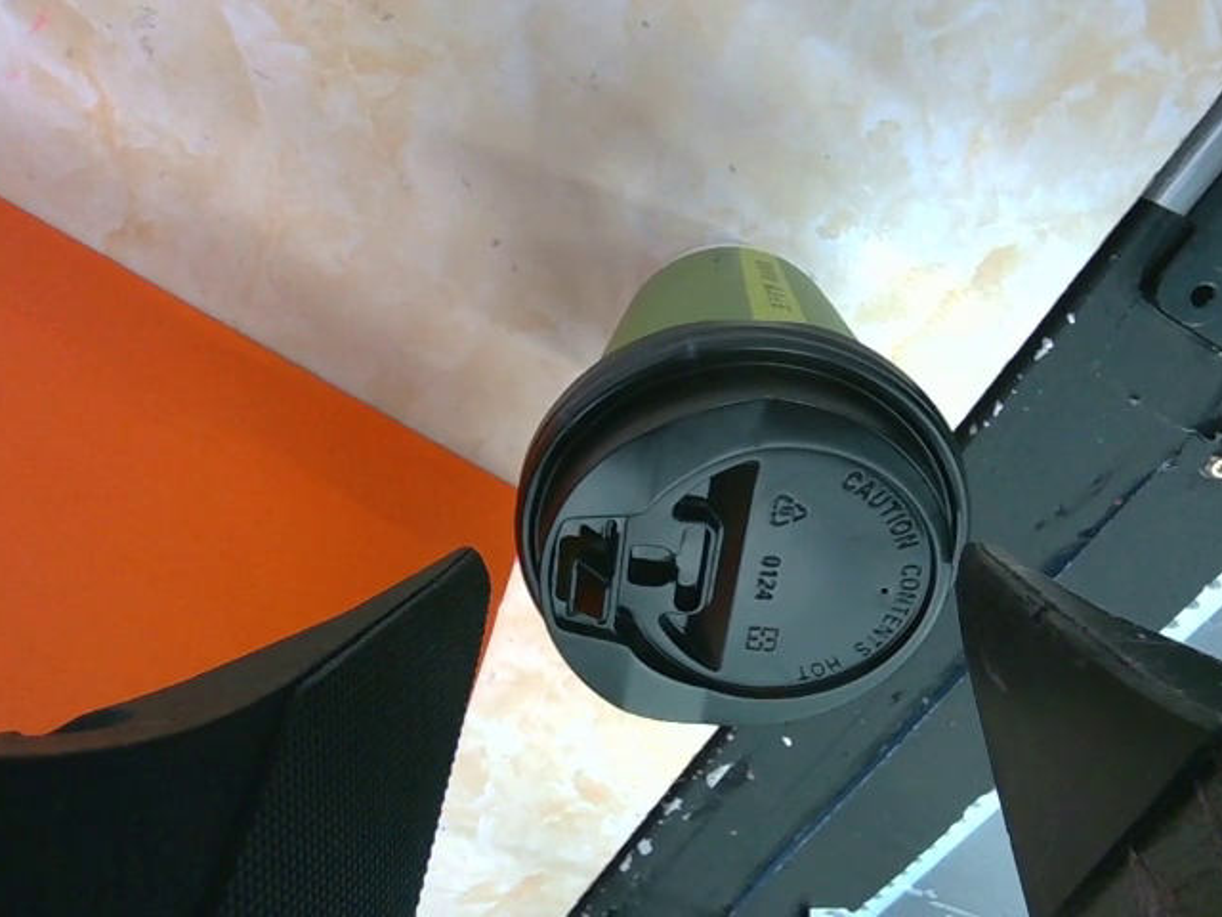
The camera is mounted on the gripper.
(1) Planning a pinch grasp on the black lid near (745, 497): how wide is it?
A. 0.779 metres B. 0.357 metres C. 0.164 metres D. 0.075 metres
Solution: D. 0.075 metres
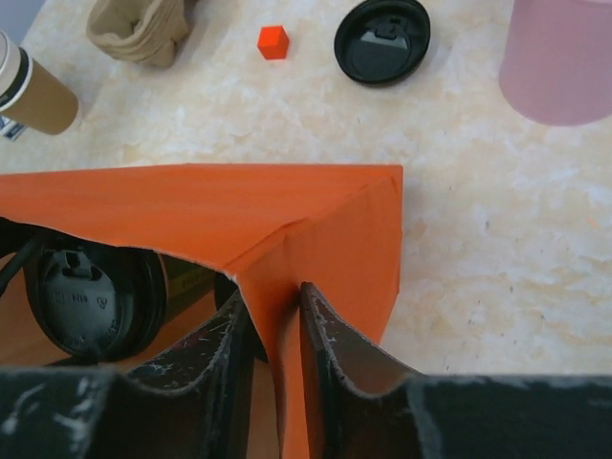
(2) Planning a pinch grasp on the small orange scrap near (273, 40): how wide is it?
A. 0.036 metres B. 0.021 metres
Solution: A. 0.036 metres
